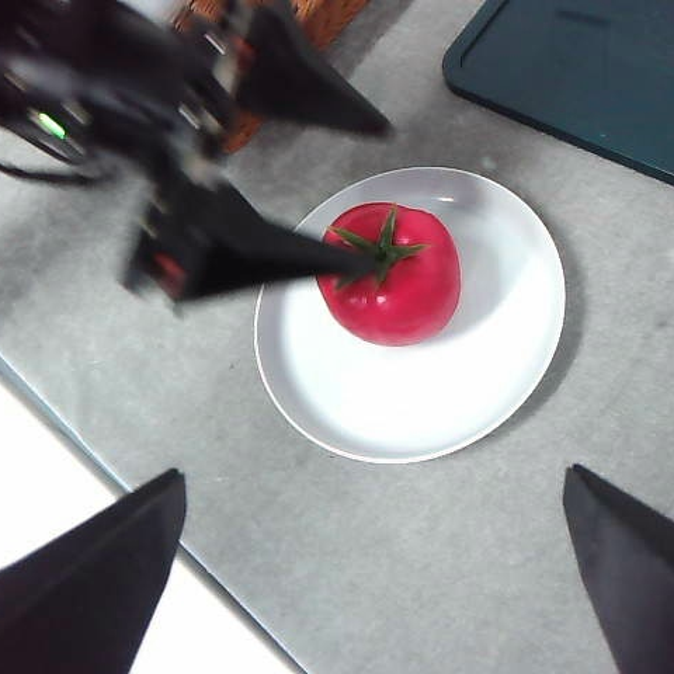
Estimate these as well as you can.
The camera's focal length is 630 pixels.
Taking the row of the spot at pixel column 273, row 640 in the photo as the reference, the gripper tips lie above it.
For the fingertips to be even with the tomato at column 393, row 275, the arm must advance 0.202 metres.
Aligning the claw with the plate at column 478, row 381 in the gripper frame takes 0.057 metres right and 0.079 metres down.
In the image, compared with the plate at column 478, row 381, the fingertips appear lower.
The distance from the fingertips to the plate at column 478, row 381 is 0.235 metres.
